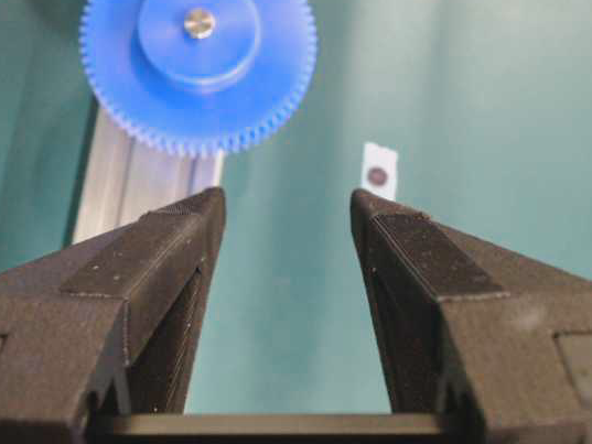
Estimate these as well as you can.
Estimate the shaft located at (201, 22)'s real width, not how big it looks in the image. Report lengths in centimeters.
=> around 1.2 cm
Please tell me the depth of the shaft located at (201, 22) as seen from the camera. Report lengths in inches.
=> around 10.7 in
